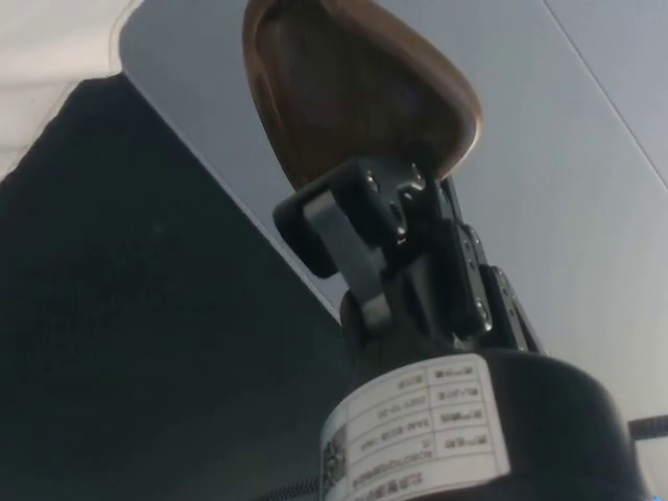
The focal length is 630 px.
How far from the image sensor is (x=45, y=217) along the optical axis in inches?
48.58

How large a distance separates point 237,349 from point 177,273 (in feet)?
0.759

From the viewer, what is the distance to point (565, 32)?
116.1 cm

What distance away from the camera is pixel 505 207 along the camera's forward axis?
139.6 centimetres

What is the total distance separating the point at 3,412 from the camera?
117.3cm

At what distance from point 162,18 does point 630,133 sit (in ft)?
3.196

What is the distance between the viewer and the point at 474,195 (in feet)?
4.592

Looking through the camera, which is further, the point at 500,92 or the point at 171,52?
the point at 171,52

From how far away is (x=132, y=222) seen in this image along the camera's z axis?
1.355 m

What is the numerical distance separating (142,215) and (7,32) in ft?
2.945

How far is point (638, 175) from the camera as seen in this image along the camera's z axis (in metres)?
1.266

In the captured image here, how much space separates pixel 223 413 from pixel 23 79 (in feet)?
3.313

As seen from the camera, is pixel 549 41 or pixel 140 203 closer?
pixel 549 41

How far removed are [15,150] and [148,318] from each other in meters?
0.611

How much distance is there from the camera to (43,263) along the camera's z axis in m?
1.229

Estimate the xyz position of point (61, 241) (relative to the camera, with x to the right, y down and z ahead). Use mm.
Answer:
(-537, -40, 1250)

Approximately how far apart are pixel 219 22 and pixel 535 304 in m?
0.954

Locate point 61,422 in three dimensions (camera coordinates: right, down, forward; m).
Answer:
(-0.529, 0.309, 1.233)

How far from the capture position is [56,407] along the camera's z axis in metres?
1.231

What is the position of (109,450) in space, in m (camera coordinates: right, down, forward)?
(-0.458, 0.381, 1.293)

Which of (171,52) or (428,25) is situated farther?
(171,52)
